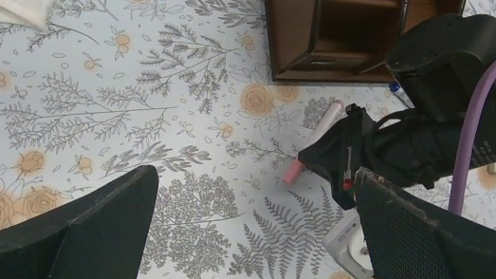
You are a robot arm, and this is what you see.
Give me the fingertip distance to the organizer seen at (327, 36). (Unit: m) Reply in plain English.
The organizer sits 0.34m from the gripper's fingertips.
